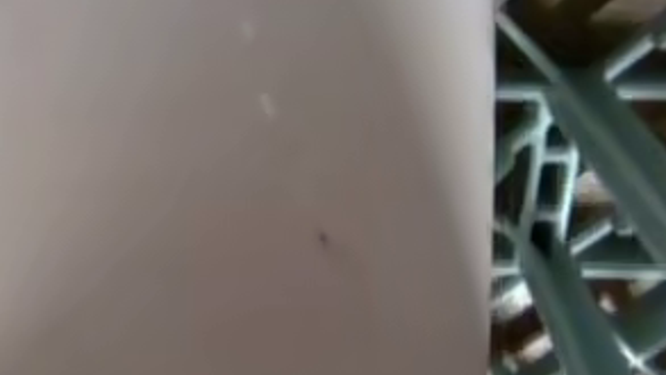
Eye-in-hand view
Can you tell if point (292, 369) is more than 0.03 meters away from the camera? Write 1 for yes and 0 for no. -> 1
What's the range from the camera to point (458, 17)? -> 0.077 meters
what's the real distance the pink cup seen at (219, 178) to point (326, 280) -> 0.013 meters
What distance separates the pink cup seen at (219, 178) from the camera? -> 0.062 meters
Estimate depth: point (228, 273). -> 0.061 meters
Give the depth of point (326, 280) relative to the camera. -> 0.064 meters
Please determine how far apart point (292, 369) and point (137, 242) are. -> 0.017 meters
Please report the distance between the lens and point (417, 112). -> 0.071 meters
